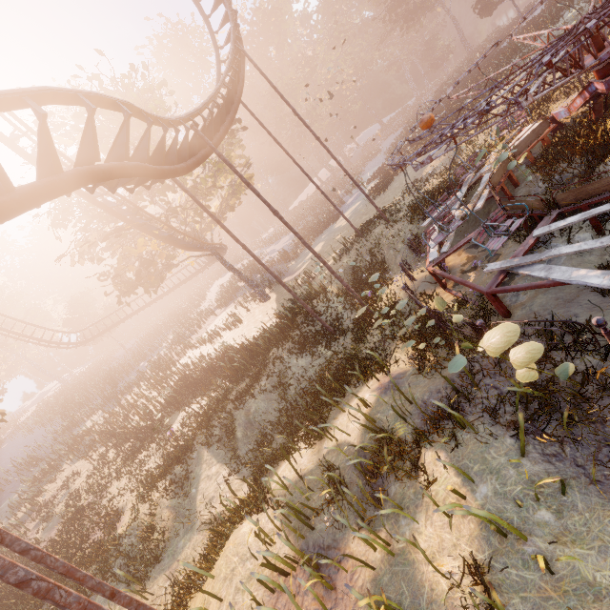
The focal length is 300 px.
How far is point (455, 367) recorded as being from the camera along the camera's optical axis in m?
4.72

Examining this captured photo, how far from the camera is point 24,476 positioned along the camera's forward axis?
25312mm

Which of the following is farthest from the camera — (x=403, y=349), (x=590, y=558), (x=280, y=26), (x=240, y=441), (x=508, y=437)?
(x=280, y=26)

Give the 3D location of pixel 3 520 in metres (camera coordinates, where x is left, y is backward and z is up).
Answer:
(20.58, -20.81, -14.73)

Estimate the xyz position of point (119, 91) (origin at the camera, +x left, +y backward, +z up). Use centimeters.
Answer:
(1284, -2112, 1475)

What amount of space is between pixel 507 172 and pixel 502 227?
5277 millimetres

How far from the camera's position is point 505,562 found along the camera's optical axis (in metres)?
4.34

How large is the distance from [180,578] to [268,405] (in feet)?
19.5

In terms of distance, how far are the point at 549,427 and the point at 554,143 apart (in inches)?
408

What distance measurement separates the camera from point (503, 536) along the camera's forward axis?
4.47 m

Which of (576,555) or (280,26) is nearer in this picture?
(576,555)

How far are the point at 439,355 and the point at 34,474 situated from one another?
32.6 meters

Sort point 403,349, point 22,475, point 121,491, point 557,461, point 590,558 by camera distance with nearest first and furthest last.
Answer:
point 590,558 < point 557,461 < point 403,349 < point 121,491 < point 22,475

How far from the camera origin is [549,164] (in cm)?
1024

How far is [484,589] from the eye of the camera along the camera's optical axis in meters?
4.18

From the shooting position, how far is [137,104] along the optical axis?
2022 cm

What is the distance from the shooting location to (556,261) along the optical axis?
24.3 ft

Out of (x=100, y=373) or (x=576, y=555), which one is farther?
(x=100, y=373)

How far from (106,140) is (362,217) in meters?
19.1

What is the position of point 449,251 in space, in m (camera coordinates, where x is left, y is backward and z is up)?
(-4.65, -9.83, 1.74)

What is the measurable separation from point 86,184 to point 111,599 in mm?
7483

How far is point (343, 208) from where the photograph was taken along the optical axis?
1446 inches
